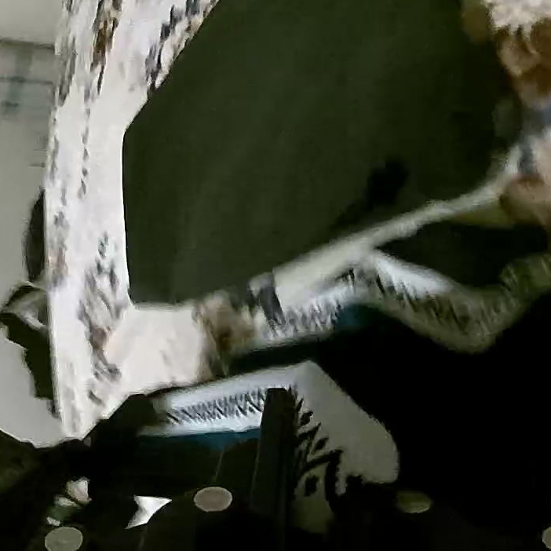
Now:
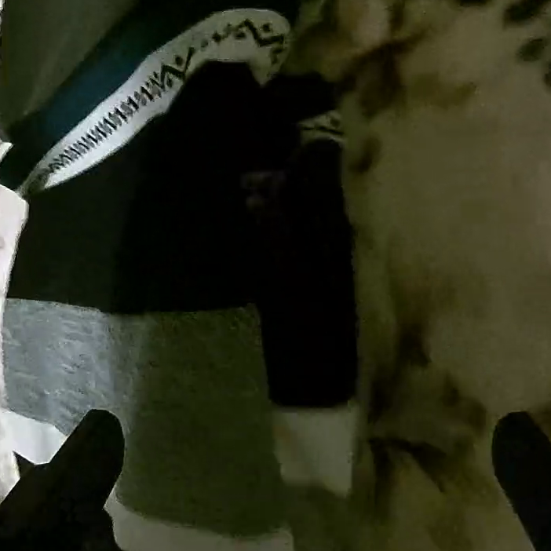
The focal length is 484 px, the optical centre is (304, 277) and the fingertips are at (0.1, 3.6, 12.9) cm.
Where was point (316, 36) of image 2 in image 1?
[519, 188]
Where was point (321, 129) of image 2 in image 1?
[546, 277]
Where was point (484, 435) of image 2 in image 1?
out of view
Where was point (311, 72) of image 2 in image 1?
[523, 222]
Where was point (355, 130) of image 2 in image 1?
out of view
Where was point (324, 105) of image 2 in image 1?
[540, 249]
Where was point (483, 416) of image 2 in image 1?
out of view
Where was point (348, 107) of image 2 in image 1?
out of view
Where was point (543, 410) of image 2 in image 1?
out of view
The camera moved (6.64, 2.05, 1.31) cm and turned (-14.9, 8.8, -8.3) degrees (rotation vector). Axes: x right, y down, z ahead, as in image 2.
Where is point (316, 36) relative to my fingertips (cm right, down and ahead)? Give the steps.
In image 1: (519, 188)
Lens distortion: too large to triangulate
Depth ≈ 17.7 cm
Right of the camera ≈ 0.5 cm
Down from the camera ≈ -9.7 cm
From the fingertips = (right, down, depth) - fingertips = (0.5, -9.7, 17.7) - (0.1, 3.6, 12.9) = (0.4, -13.3, 4.8) cm
Is that point where the fingertips would close? no
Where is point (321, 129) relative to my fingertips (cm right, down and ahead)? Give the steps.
In image 1: (546, 277)
Lens distortion: too large to triangulate
Depth ≈ 17.5 cm
Right of the camera ≈ 0.6 cm
Down from the camera ≈ -5.6 cm
From the fingertips = (right, down, depth) - fingertips = (0.6, -5.6, 17.5) - (0.1, 3.6, 12.9) = (0.5, -9.2, 4.6) cm
Is that point where the fingertips would close? no
